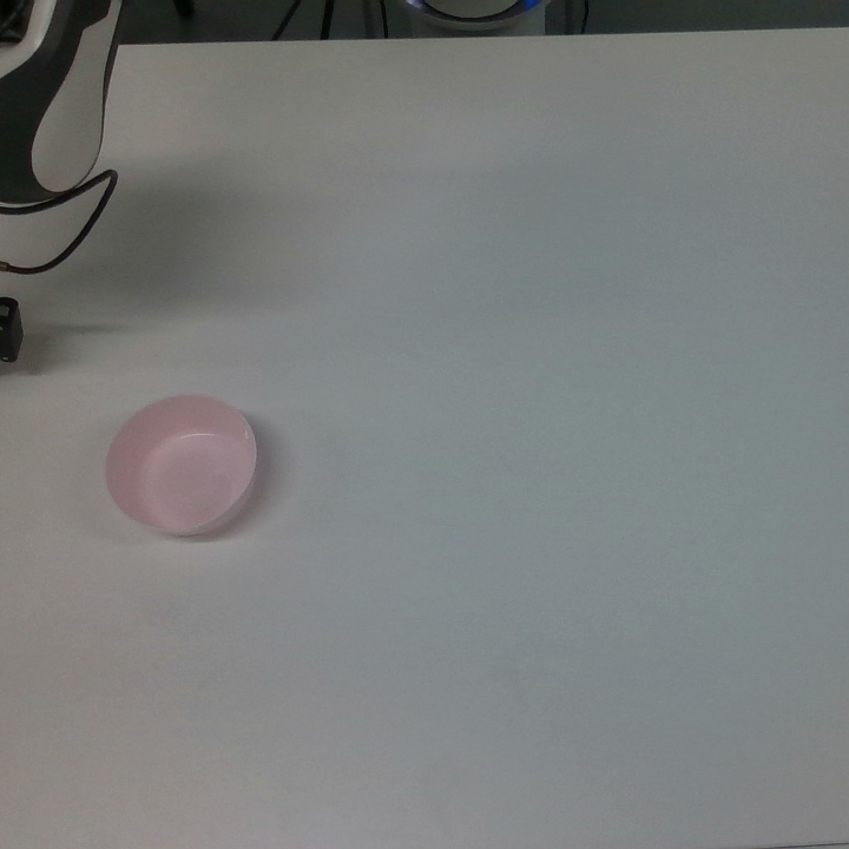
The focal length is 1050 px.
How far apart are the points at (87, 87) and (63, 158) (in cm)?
5.0
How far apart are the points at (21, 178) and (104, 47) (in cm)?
10.3
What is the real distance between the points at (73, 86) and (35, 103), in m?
0.028
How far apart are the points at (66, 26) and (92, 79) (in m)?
0.039
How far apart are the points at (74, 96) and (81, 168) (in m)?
0.049
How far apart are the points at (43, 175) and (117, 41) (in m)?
0.106
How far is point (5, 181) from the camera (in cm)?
68.0
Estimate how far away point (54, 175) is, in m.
0.693
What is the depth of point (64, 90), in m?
0.675
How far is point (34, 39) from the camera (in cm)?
66.5
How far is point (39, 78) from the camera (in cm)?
66.4
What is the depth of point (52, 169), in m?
0.687
